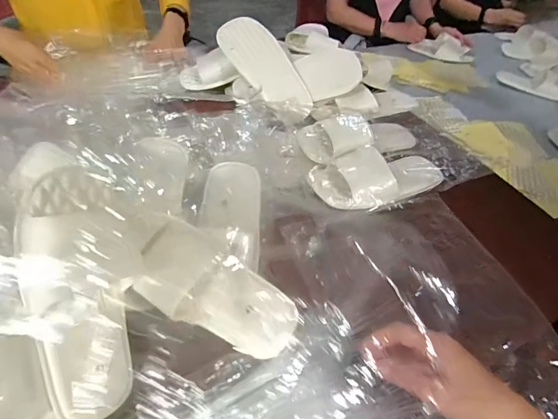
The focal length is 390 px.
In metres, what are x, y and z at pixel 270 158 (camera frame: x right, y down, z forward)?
(-0.013, -0.086, 0.650)

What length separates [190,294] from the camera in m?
0.47

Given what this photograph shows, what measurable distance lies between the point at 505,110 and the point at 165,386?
137.1cm

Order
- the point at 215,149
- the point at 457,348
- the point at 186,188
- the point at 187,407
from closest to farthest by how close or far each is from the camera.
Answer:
the point at 457,348
the point at 187,407
the point at 186,188
the point at 215,149

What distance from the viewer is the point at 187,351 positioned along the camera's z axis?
459mm

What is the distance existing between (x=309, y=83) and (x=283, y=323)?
0.58m

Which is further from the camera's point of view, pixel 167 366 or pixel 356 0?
pixel 356 0

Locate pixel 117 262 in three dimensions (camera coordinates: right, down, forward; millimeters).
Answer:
(-174, 57, 435)

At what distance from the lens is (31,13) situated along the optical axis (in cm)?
101.5

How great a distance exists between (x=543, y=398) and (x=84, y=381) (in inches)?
20.15

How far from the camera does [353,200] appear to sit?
2.023 feet

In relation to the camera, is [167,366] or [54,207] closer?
[54,207]

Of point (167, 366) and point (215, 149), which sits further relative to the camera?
point (215, 149)

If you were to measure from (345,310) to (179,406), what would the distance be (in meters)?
0.23

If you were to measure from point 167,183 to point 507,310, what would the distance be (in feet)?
1.63

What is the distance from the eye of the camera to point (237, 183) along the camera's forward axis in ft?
1.87

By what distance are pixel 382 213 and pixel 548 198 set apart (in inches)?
21.24

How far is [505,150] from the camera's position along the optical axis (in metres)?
1.01

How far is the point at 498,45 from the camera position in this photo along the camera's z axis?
1.63m

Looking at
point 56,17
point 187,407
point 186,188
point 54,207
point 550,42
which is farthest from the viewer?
point 550,42

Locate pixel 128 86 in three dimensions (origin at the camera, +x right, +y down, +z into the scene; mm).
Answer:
(-306, -253, 815)

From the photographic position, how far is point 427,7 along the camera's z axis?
1645 mm

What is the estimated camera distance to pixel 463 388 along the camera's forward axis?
33.3cm
